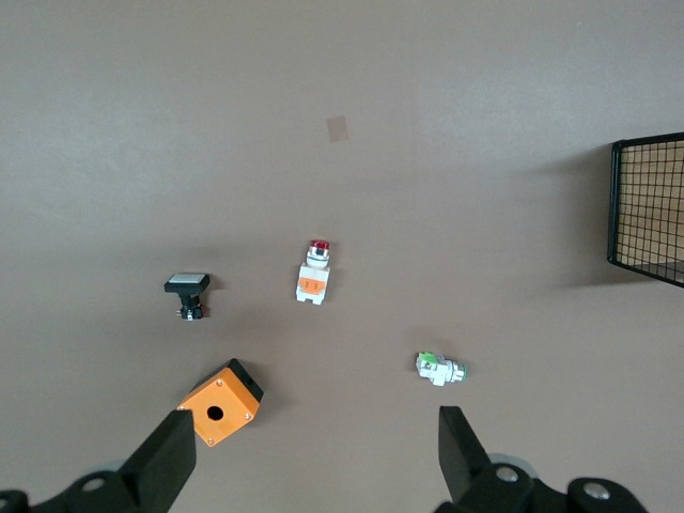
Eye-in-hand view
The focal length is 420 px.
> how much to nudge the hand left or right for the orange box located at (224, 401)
Roughly 147 mm left.
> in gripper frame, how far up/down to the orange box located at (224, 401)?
Move 152 mm down.
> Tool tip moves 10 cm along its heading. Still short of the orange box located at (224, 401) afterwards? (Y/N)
Y
